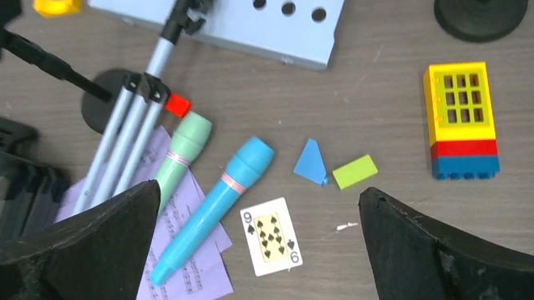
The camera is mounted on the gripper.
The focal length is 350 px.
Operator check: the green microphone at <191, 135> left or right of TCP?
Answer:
left
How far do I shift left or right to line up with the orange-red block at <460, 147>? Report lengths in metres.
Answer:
right by 0.230m
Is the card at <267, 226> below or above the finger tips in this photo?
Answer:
below
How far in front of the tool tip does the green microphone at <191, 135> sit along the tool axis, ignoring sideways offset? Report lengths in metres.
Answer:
0.232m
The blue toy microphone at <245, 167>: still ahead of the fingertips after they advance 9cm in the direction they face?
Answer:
yep
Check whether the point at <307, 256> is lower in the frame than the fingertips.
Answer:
yep
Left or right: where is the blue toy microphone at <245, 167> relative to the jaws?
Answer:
left
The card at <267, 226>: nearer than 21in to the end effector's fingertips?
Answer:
yep
